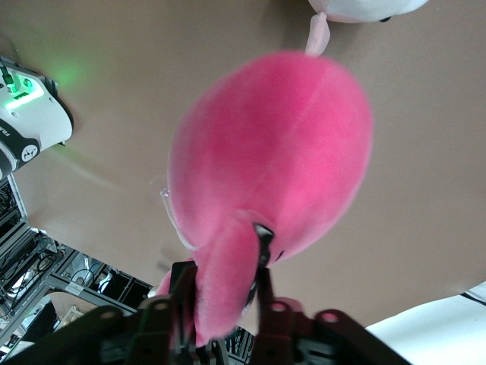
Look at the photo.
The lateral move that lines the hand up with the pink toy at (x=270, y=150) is 1.0 inches right.
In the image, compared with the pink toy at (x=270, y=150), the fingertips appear lower.
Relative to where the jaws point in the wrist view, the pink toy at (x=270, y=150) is 3.2 inches up.
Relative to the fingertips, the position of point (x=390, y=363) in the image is lower.
